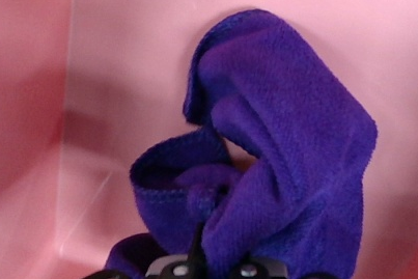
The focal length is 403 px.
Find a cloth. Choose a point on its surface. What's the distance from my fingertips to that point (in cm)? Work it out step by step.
Where the fingertips would meet: pixel (227, 241), depth ≈ 16.4 cm
Cloth: pixel (283, 135), depth ≈ 12.9 cm
Forward = object depth − fingertip depth = 12.9 − 16.4 = -3.5 cm
Right of the fingertips ≈ 2.0 cm
Down from the fingertips ≈ -4.7 cm
Total distance = √(forward² + right² + down²) = √((-3.5)² + 2.0² + (-4.7)²) = 6.2 cm
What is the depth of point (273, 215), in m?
0.125
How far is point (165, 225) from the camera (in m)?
0.164
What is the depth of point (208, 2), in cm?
18.1
